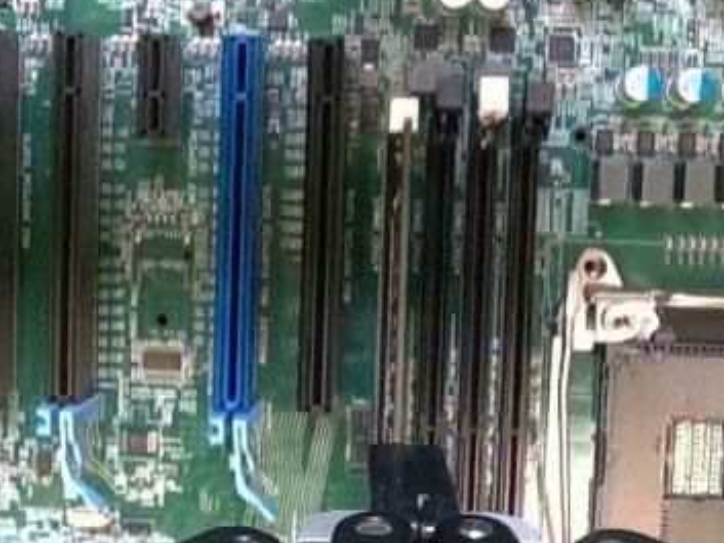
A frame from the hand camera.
What distance is there between the spot at (132, 371) and the spot at (101, 214)? I need it in millimetres. Number only. -> 41
What distance is there between the spot at (720, 306) and the spot at (224, 148)? I need it in millimetres. Number only. -> 128
What distance is there between the spot at (191, 154) and the spot at (657, 175)? I need it in millimetres. Number only. -> 114
Estimate depth: the spot at (657, 175). I need it in millimetres. Number only. -> 195
